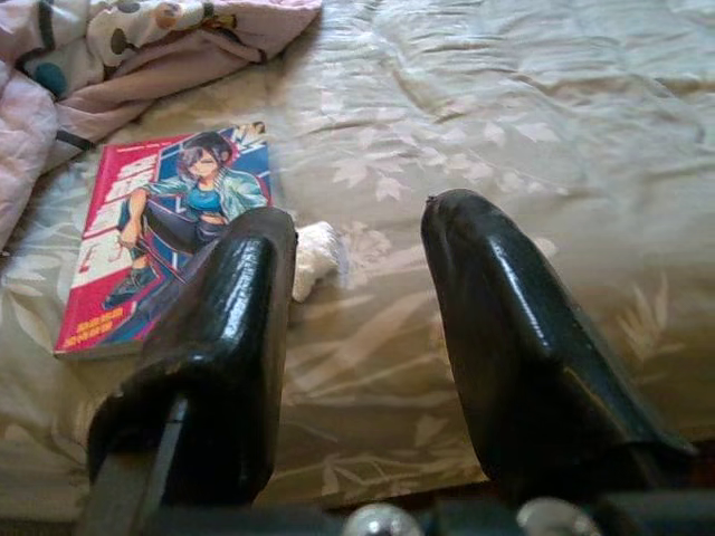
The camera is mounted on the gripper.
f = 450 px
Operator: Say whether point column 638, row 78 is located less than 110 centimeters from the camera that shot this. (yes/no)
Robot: Yes.
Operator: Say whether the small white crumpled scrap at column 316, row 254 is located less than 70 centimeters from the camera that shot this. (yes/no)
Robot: Yes.
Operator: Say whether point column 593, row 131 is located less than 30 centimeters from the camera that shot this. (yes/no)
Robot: No.
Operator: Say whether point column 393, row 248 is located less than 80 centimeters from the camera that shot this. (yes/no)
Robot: Yes.
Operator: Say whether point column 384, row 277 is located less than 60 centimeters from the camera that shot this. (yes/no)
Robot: Yes.
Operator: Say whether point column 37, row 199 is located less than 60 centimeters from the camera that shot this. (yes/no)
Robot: Yes.
